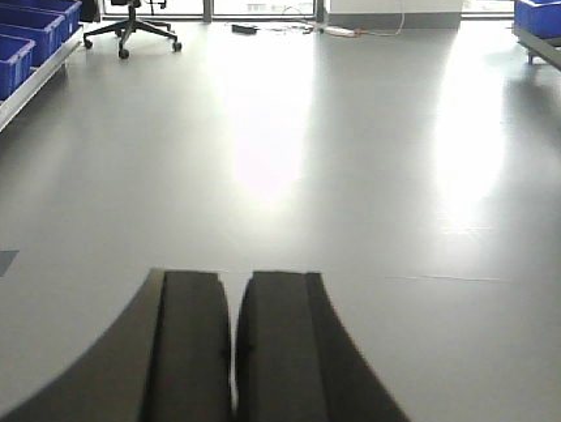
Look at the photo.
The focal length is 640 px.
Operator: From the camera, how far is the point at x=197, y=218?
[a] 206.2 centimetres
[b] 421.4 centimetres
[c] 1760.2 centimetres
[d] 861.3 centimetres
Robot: a
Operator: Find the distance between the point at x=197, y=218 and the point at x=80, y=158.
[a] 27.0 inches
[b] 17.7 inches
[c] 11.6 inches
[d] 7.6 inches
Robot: a
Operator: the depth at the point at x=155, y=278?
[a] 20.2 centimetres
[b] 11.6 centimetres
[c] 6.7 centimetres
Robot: b
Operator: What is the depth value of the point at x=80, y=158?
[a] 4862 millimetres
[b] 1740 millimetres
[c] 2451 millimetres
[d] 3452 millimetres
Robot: c
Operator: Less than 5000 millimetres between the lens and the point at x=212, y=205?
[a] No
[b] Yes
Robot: b
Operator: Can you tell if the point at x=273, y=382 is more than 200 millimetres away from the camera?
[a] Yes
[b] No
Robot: b
